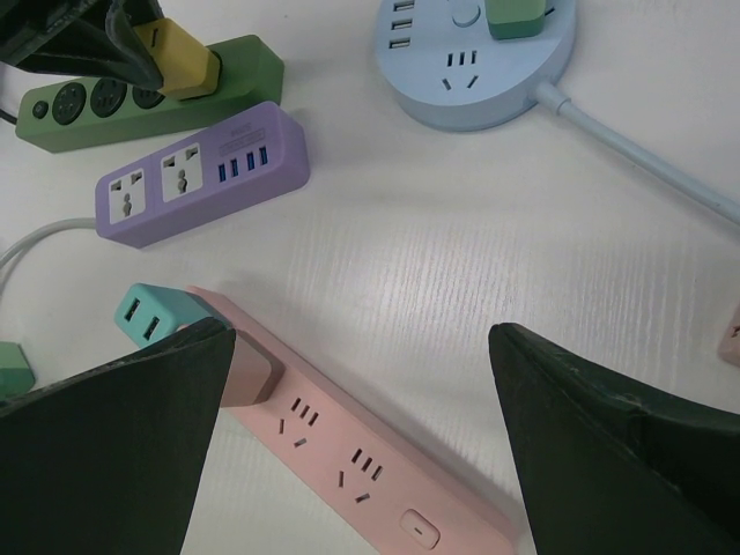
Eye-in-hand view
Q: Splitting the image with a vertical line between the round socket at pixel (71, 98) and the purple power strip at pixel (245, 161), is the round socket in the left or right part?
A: Left
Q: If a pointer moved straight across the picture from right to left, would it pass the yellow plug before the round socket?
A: Yes
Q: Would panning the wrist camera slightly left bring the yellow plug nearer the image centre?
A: Yes
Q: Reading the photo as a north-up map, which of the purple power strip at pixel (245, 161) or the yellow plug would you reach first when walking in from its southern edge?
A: The purple power strip
